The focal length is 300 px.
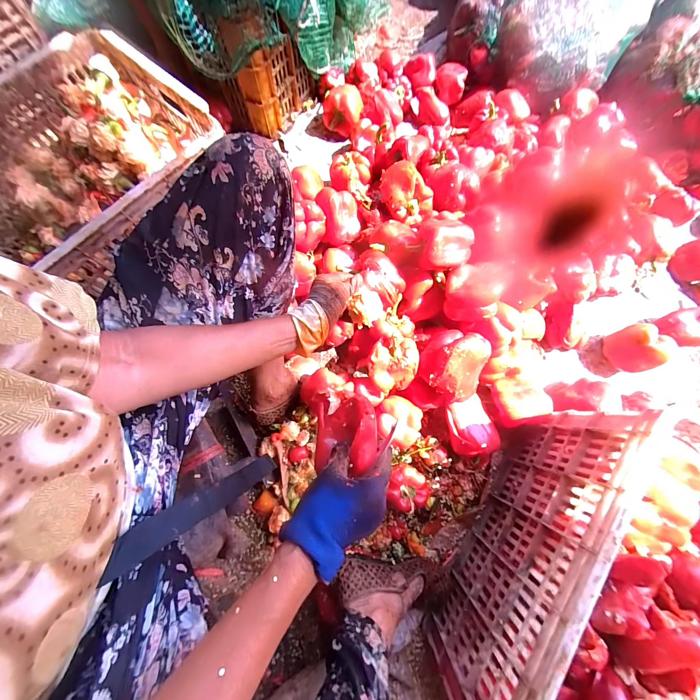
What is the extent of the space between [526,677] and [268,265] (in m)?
0.567

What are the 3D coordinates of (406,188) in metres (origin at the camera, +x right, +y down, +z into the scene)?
(0.110, -0.312, 0.572)

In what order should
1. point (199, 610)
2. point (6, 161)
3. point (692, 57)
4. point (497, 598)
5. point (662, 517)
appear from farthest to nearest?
point (692, 57), point (6, 161), point (497, 598), point (662, 517), point (199, 610)

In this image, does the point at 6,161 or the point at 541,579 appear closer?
the point at 541,579

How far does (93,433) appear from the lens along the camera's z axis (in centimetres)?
24.0

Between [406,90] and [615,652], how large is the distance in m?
1.164

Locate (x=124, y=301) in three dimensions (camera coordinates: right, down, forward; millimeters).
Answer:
(-241, -52, 316)

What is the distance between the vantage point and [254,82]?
26.03 inches

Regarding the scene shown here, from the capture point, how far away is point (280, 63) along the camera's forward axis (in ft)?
2.308

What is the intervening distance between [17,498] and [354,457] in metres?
0.258

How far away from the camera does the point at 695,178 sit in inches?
29.71

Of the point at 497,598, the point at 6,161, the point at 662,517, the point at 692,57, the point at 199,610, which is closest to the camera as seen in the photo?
the point at 199,610

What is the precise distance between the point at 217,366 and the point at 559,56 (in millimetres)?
1063

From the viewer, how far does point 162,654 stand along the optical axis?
0.270 meters

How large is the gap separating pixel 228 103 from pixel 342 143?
0.292 m

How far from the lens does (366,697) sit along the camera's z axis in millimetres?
352

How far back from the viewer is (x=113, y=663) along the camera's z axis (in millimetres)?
244

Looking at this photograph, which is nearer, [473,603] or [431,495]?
[473,603]

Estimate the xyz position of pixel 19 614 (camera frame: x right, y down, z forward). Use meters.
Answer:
(-0.200, 0.160, 0.180)

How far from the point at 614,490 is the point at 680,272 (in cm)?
69.9

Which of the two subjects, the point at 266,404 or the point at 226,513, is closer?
the point at 226,513

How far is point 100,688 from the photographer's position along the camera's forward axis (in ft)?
0.764

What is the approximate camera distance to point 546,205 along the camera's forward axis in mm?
643
